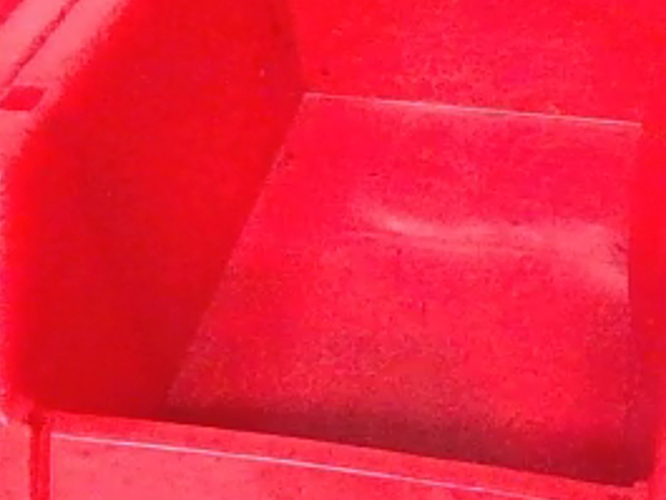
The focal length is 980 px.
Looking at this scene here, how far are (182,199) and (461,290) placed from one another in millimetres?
67

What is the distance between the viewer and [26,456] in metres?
0.158

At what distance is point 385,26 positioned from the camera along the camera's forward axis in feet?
0.891

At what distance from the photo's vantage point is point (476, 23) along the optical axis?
26.4 centimetres

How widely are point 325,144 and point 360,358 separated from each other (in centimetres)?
7.8

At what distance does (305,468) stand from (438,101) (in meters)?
0.160

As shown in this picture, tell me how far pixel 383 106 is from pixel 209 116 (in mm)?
71

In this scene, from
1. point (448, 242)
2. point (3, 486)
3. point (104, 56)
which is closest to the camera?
point (3, 486)

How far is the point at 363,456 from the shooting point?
0.148 meters

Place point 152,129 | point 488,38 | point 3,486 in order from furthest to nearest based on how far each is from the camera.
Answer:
point 488,38 > point 152,129 > point 3,486

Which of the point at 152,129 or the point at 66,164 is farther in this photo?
the point at 152,129

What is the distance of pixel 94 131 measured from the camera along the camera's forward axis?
18.2cm

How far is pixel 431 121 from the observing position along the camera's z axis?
280 mm

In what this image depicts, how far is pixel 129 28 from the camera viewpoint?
0.193m

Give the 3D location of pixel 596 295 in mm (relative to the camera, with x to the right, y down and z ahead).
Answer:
(63, 11, 228)

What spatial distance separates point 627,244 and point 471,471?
0.113 metres

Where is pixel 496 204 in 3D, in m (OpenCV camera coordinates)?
(0.043, -0.012, 0.254)

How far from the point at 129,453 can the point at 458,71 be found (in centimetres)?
15.9

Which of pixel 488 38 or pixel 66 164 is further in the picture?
pixel 488 38

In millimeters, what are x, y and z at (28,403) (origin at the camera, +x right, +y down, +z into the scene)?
(-49, 25, 164)

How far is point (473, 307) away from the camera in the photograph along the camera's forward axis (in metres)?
0.229

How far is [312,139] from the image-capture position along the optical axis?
0.279 metres

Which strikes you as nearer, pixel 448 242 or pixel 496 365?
pixel 496 365
